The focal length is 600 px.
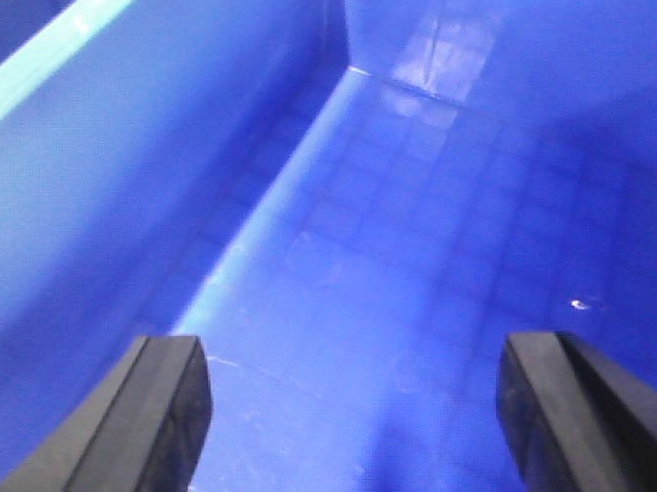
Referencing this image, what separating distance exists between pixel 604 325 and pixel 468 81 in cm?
19.7

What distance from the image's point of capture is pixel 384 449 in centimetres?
31.9

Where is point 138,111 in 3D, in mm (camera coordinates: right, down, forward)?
(-90, -64, 283)

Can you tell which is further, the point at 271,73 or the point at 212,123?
the point at 271,73

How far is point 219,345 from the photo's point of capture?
347 millimetres

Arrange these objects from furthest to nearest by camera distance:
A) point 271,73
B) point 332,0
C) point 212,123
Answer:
1. point 332,0
2. point 271,73
3. point 212,123

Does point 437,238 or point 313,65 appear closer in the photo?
point 437,238

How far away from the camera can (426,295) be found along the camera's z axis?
371mm

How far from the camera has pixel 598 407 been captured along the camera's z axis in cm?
9.0

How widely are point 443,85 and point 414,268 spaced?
15.8 centimetres

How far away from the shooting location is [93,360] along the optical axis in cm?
32.7

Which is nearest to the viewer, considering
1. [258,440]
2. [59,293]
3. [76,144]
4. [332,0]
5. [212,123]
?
[76,144]

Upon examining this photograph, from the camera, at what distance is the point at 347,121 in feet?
1.484

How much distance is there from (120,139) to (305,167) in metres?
0.168

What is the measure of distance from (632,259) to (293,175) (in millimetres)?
234

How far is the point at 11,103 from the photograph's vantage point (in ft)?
0.711

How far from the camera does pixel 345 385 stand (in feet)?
1.107

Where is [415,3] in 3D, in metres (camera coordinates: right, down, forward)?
(0.061, -0.170, 0.409)

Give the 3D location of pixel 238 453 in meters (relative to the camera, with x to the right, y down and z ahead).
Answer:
(-0.046, 0.107, 0.316)

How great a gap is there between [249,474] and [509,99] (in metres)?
0.308

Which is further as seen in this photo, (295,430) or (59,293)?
(295,430)

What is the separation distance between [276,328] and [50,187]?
0.153 m

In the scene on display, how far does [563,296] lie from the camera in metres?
0.374
